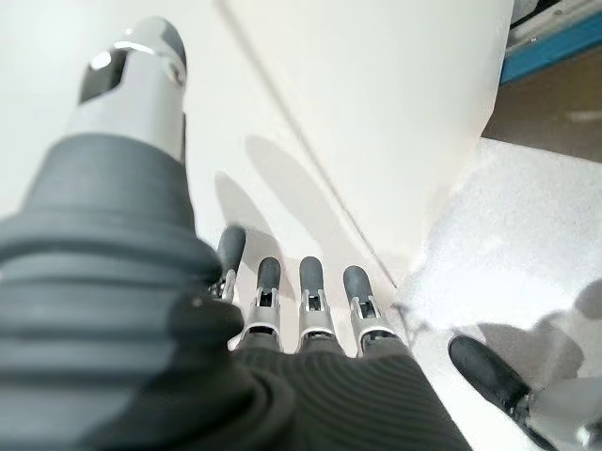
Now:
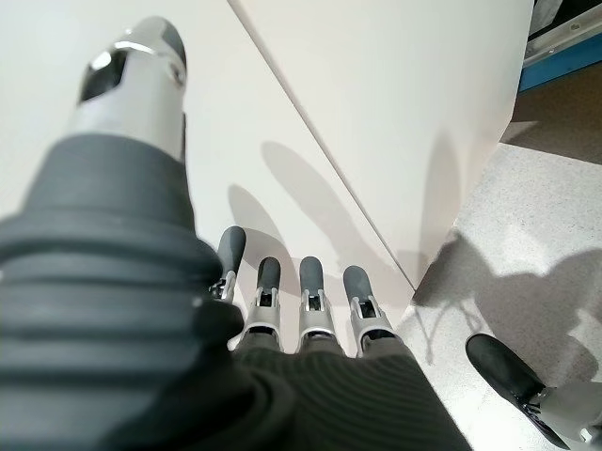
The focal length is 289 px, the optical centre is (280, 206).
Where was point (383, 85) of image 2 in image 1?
[360, 56]
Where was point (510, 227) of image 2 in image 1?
[492, 223]
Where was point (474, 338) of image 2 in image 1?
[457, 340]
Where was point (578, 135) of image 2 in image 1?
[558, 129]
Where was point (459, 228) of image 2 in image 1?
[442, 225]
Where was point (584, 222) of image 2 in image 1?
[566, 216]
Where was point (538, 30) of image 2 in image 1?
[521, 17]
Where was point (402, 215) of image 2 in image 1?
[383, 211]
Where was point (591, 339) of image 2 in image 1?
[576, 337]
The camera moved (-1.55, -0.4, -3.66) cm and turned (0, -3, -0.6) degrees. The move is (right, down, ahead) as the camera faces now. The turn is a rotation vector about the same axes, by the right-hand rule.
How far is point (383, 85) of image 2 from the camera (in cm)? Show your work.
In image 1: (360, 56)
Lens distortion: small
Without the rotation = (360, 56) rotated by (0, 3, 0.6) degrees = (378, 55)
Parallax in y = 55 − 85 = -30 px
Pixels from centre = 55 − 206 = -151 px
Depth = (focal length × move down − pixels from centre × move ahead) ÷ parallax = (289 × (-0.4) − (-151) × (-3.66)) ÷ (-30) = (-115.6 − 552.66) ÷ (-30) = -668.26 ÷ (-30) = 22.3 cm
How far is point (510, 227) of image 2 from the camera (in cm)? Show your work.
In image 1: (492, 223)
Lens distortion: too large to triangulate
Depth ≈ 57.2 cm
